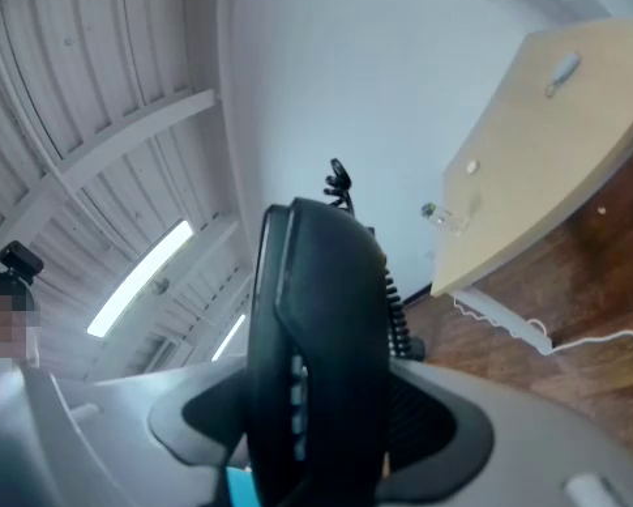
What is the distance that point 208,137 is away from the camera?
5.144 ft

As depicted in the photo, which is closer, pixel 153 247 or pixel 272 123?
pixel 153 247

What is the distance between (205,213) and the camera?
2150 millimetres

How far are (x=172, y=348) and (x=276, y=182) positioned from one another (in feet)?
8.596

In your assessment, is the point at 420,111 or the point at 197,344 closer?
the point at 420,111

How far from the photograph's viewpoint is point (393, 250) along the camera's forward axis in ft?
5.803

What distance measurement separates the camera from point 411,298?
2145 mm

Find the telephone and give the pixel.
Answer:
(316, 332)

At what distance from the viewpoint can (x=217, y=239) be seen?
2200 millimetres

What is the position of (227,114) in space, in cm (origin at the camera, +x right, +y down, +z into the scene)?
(-69.5, -111.3, 132.1)

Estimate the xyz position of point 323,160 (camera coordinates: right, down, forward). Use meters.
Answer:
(0.049, -0.703, 1.417)

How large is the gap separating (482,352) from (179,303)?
3.352m

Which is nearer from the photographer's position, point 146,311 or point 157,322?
point 146,311

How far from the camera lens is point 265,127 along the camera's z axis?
1391 mm

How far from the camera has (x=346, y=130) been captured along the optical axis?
1.161 meters

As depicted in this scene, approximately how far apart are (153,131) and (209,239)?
1.398 m

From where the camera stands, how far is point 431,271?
170.8cm

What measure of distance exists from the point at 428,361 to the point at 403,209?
1.268 meters
